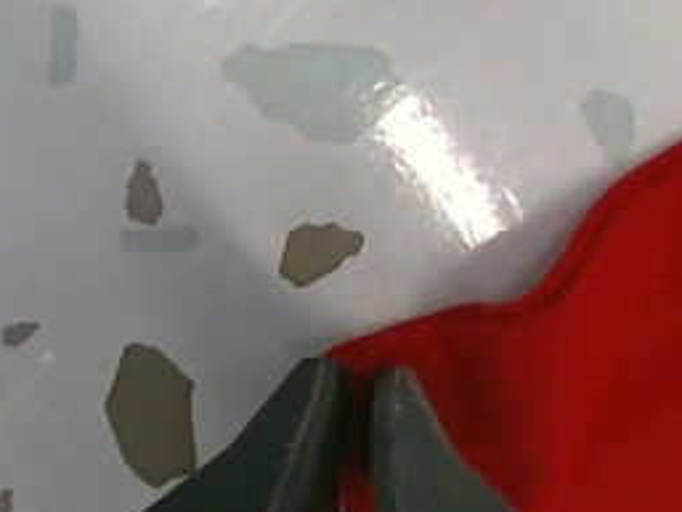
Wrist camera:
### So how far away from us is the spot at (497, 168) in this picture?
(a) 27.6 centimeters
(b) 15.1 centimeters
(b)

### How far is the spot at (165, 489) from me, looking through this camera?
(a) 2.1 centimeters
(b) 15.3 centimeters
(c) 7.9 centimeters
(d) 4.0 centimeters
(b)

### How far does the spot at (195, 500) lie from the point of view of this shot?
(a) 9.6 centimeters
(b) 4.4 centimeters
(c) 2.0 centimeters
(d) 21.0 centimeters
(a)

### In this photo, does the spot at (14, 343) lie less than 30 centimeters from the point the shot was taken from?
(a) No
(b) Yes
(b)

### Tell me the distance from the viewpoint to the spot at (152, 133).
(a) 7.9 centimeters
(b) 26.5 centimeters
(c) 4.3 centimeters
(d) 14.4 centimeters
(d)

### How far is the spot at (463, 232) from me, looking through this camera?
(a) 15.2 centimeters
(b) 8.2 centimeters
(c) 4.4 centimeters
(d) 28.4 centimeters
(a)

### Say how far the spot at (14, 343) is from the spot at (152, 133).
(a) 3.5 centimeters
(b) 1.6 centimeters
(a)

